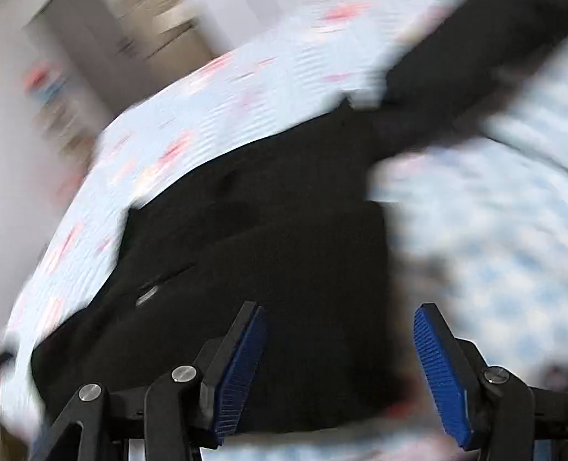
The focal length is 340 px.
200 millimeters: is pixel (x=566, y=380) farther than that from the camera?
nope

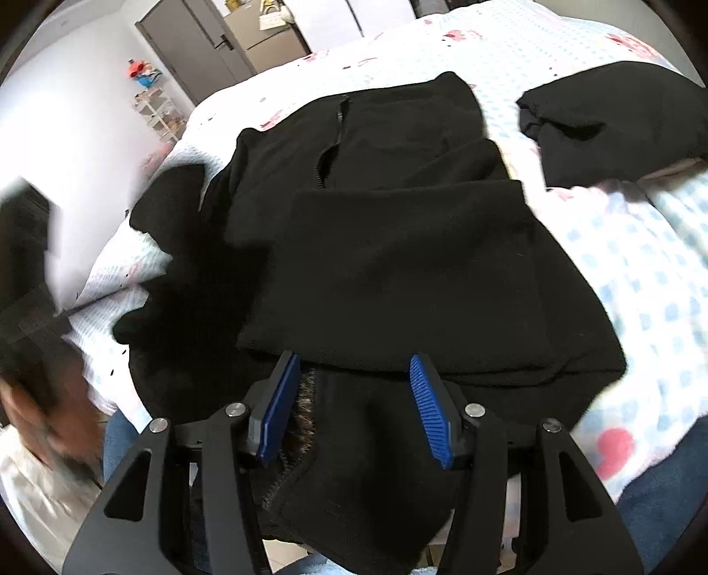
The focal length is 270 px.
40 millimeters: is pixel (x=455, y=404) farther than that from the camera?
yep

